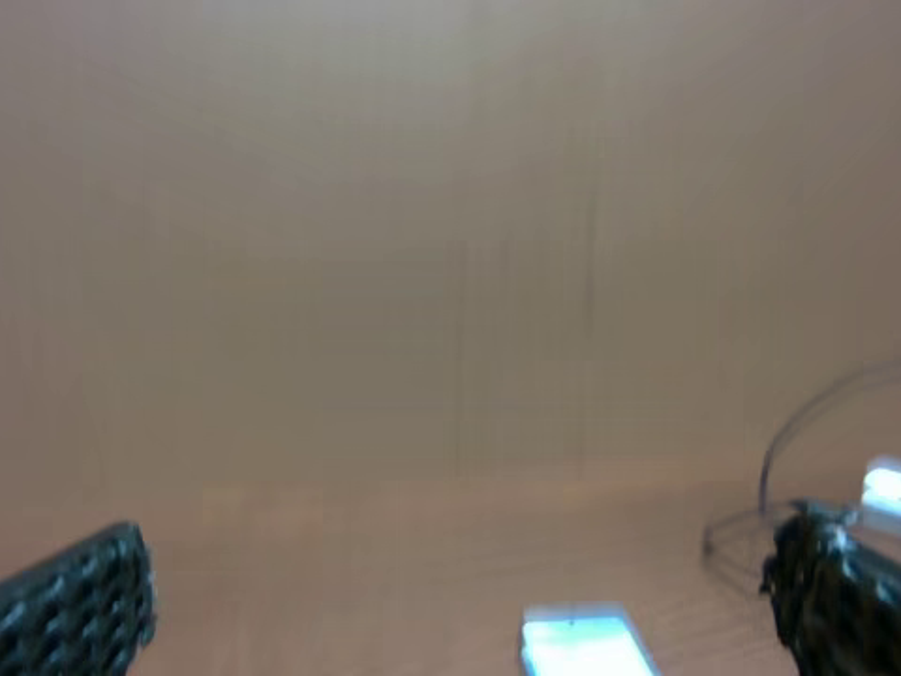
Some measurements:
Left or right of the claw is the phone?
From what I can see, right.
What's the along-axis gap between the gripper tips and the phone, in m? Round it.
0.20 meters from the fingertips.
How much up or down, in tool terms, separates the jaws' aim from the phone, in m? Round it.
Roughly 0.28 meters down.
